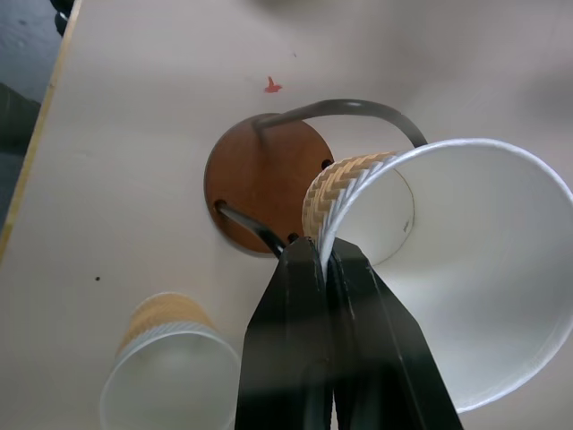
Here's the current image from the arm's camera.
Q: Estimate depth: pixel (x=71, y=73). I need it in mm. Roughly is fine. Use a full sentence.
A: The distance between the lens and pixel (x=71, y=73) is 221 millimetres.
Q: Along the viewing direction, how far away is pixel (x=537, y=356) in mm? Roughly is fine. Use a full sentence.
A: The depth of pixel (x=537, y=356) is 87 millimetres.
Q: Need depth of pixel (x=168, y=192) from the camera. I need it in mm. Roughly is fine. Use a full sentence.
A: From the lens, pixel (x=168, y=192) is about 251 millimetres away.
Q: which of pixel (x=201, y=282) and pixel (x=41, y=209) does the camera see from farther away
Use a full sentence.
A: Of pixel (x=201, y=282) and pixel (x=41, y=209), the one sitting further away is pixel (x=201, y=282).
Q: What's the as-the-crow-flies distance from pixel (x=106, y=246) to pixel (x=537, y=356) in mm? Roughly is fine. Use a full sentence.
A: In the real scene, pixel (x=106, y=246) and pixel (x=537, y=356) are separated by 241 millimetres, point to point.
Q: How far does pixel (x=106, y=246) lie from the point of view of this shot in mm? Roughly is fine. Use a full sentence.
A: The depth of pixel (x=106, y=246) is 242 millimetres.
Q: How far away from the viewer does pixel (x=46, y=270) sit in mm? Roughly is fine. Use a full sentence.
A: Pixel (x=46, y=270) sits 231 millimetres from the camera.
